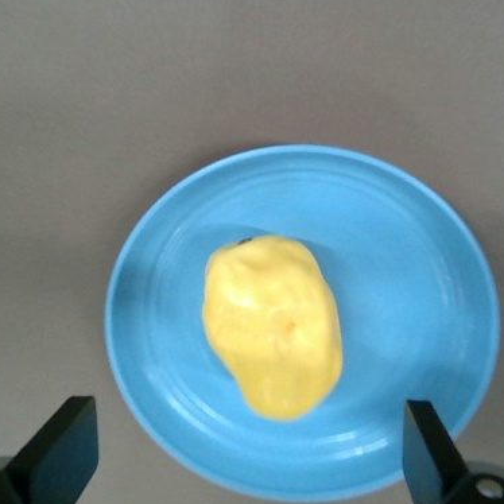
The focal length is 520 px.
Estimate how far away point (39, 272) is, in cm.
28.7
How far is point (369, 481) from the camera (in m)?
0.285
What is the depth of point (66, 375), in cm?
30.4
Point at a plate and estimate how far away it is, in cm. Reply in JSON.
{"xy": [403, 266], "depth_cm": 26.8}
